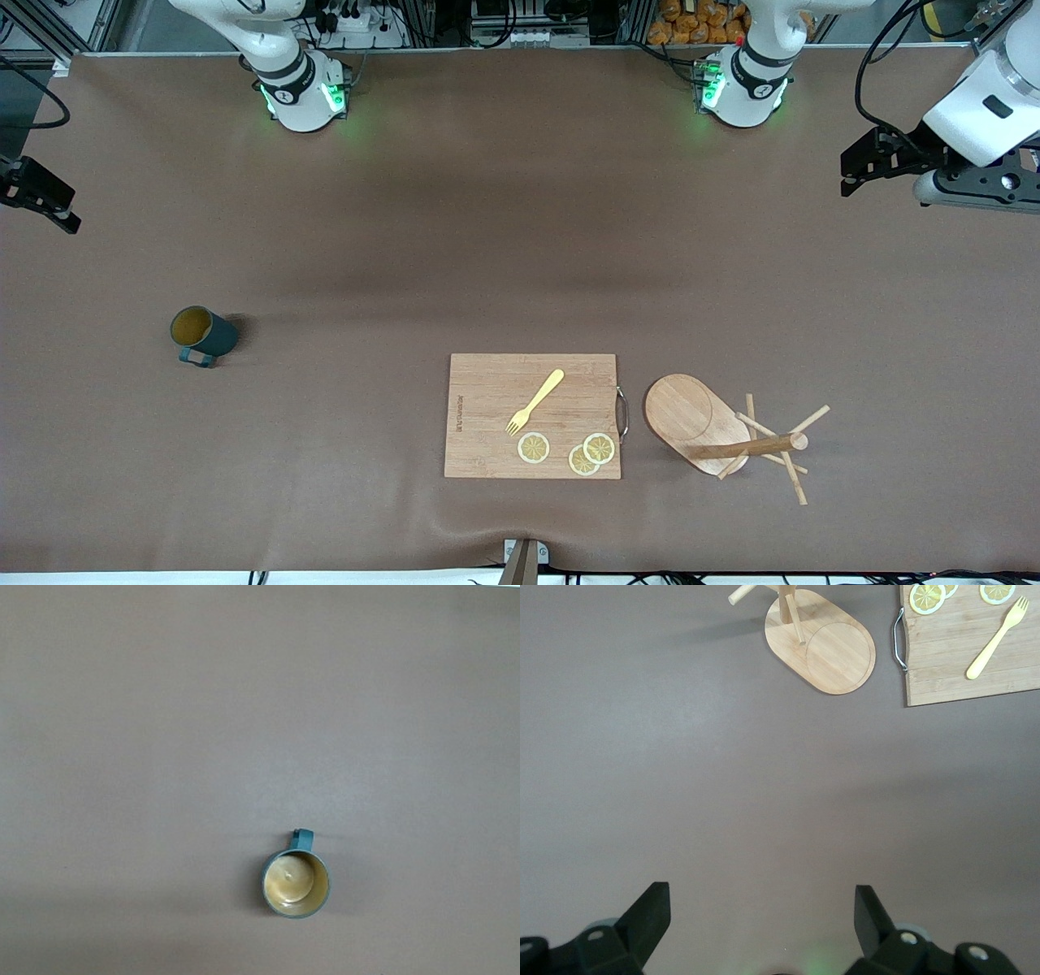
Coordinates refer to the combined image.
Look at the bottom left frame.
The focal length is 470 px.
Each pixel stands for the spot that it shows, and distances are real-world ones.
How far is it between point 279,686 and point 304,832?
0.211 m

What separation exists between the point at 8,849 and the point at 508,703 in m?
0.735

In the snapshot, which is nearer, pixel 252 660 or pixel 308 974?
pixel 308 974

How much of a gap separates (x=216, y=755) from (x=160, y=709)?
4.01 inches

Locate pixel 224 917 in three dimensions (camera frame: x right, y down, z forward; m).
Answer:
(-0.047, 0.187, 0.623)

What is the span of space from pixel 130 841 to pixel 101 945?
0.146 meters

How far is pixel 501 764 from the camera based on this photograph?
0.667 metres

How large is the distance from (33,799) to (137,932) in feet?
0.762

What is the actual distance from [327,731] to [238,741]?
12.6 cm

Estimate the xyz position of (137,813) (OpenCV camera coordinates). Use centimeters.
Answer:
(-16.8, 4.7, 63.8)

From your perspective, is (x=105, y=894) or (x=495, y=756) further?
(x=495, y=756)

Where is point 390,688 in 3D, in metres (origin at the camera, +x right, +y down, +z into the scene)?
(0.187, -0.130, 0.675)

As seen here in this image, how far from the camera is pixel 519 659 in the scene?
0.688 metres

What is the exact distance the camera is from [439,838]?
0.649 metres

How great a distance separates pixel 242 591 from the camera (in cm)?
68.6

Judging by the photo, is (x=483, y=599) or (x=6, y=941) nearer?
(x=6, y=941)

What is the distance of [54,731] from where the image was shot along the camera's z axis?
64.9 cm

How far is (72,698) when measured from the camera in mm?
656

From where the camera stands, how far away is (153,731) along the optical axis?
65.4cm

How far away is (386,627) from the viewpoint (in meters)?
0.687

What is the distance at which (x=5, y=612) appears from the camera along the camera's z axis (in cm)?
66.8
